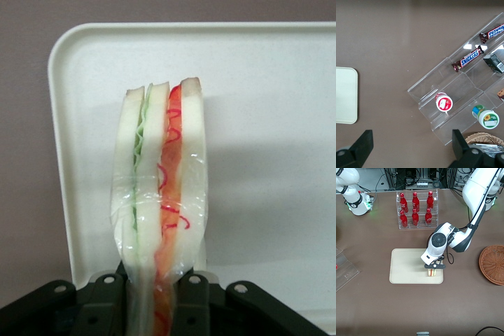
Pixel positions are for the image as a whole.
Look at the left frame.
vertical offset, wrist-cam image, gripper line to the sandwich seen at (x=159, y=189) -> Around 50 mm up, I think.
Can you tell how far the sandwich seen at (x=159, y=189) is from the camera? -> Approximately 123 mm.
